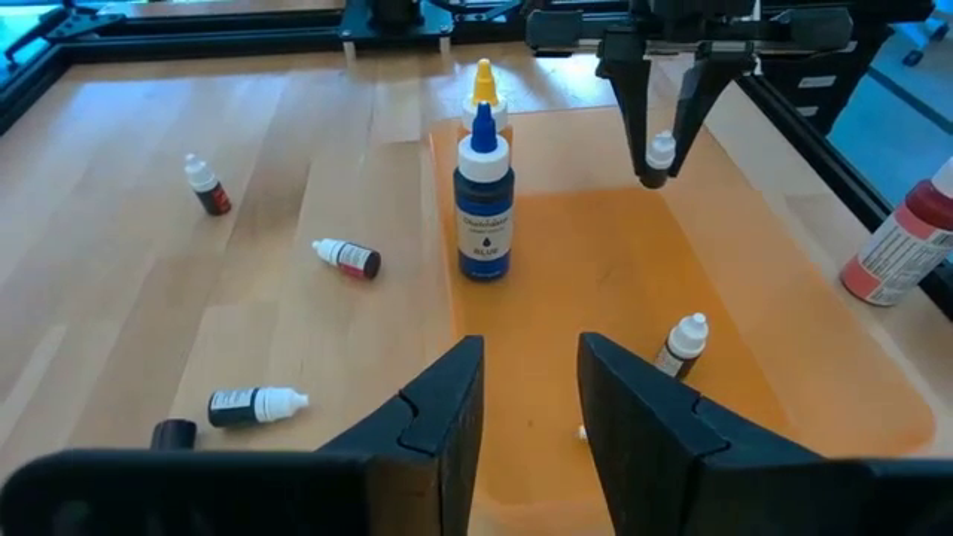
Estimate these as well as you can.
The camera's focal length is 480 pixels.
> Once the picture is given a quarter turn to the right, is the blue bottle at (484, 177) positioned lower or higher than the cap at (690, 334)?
higher
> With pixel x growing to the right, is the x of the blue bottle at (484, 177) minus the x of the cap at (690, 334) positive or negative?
negative
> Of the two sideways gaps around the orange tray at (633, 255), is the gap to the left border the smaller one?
no
